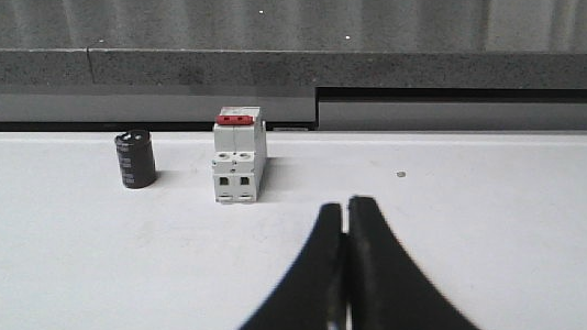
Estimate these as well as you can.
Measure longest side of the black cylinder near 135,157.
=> about 5.3 centimetres
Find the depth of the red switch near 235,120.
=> about 46.2 centimetres
